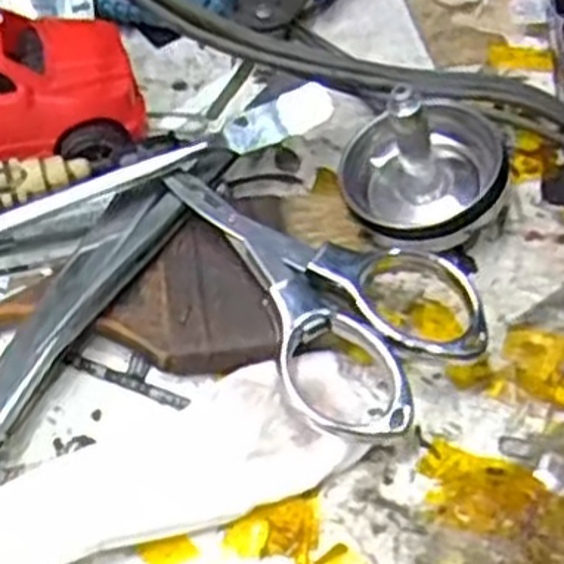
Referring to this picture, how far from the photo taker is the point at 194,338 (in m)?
0.225

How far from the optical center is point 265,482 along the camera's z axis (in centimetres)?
21.1

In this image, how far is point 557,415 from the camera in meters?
0.225

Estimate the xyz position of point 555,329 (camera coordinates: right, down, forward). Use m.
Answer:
(0.065, 0.011, 0.238)

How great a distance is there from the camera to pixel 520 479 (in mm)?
215

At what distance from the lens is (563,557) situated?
20.3 cm

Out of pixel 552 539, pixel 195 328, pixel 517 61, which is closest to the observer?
pixel 552 539

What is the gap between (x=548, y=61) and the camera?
297mm

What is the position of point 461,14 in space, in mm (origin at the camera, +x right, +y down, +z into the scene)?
(56, -85, 310)

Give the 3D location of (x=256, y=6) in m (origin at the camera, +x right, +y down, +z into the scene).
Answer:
(-0.008, -0.083, 0.291)

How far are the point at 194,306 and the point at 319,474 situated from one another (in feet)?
0.161

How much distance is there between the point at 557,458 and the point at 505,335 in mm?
34

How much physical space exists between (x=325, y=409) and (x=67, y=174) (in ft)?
0.292

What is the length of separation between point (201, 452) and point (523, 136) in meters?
0.128

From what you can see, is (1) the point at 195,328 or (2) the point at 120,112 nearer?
(1) the point at 195,328

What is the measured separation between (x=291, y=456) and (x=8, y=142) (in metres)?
0.109

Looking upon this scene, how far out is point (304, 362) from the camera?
225 mm

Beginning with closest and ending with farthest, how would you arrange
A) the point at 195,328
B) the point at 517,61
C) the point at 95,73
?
the point at 195,328, the point at 95,73, the point at 517,61

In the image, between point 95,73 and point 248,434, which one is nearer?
point 248,434

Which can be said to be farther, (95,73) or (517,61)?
(517,61)

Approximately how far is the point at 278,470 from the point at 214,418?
0.70 inches

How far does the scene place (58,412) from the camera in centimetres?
22.4

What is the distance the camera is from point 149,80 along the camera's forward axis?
0.956ft
